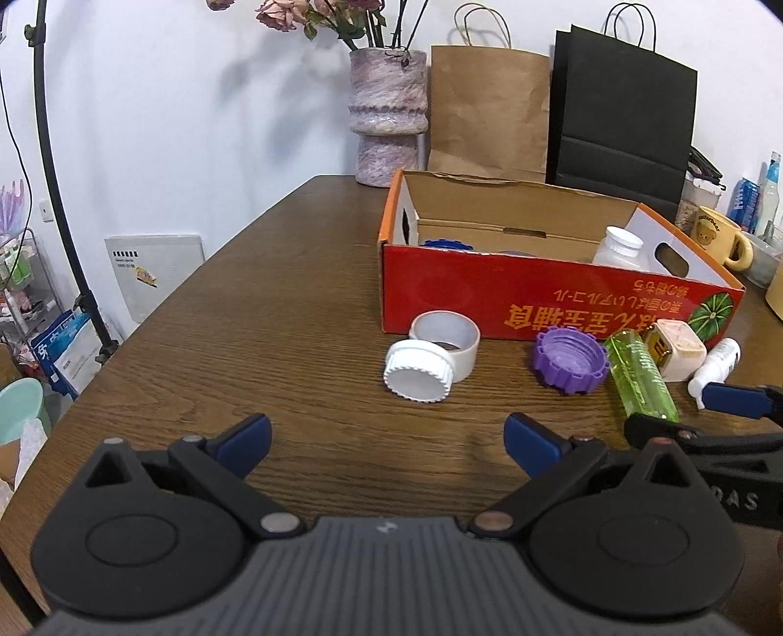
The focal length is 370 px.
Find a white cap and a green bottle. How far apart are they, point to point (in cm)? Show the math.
White cap: at (418, 372), depth ≈ 19.4 cm
Green bottle: at (641, 374), depth ≈ 19.4 cm
Difference in the image plane ≈ 14.7 cm
Depth difference = 19.4 - 19.4 = 0.0 cm
Straight-line distance = √(difference in the image plane² + depth difference²) = √(14.7² + 0.0²) = 14.7 cm
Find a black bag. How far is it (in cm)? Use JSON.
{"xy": [621, 108], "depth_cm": 42.8}
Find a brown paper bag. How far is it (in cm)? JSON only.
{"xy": [489, 103], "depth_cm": 51.8}
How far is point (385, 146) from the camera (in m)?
0.553
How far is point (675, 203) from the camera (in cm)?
48.5
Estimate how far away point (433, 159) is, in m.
0.605
